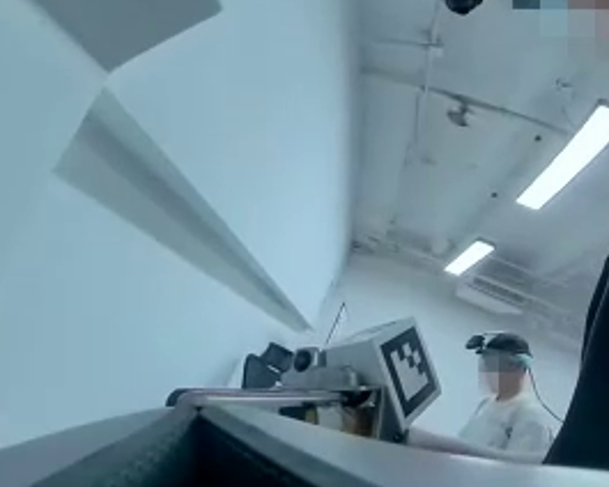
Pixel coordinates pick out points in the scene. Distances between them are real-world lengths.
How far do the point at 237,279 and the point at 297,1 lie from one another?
2.987 feet

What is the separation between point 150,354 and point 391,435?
2.714ft

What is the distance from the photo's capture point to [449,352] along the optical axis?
3.703m

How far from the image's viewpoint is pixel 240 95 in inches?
30.72

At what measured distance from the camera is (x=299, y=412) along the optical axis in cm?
21.7

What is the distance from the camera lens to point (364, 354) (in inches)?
9.69

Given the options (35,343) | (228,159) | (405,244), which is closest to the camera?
(35,343)

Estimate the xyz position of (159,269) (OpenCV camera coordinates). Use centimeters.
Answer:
(-34.5, 6.6, 78.7)

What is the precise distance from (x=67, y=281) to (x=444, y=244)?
3.293 m

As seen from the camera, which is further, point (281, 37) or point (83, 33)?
point (281, 37)

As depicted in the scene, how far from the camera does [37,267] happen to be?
45.9 cm

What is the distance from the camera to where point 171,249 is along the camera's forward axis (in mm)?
806

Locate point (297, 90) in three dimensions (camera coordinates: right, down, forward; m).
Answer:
(-0.005, -0.490, 1.090)

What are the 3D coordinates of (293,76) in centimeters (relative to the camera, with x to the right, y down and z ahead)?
(-1.6, -50.8, 102.6)

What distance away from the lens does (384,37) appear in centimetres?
168.1

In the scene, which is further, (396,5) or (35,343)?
(396,5)

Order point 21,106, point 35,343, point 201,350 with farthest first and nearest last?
point 201,350, point 35,343, point 21,106

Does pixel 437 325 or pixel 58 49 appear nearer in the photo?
pixel 58 49

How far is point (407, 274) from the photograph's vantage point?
3946 millimetres

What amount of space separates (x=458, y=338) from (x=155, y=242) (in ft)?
12.373

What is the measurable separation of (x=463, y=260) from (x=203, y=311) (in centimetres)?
289.9

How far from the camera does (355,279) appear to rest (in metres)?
3.877

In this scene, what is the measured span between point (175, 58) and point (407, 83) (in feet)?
5.481
